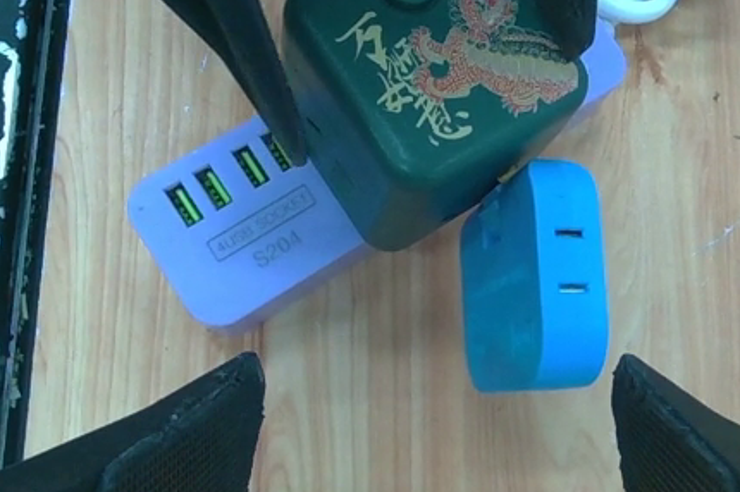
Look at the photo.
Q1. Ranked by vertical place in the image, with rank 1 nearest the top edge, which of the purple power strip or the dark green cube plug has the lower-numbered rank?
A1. the dark green cube plug

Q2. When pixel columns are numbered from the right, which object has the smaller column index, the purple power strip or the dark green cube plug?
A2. the dark green cube plug

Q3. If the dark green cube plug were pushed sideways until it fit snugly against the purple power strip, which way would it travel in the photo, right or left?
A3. left

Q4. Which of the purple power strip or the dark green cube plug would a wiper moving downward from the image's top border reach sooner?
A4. the dark green cube plug

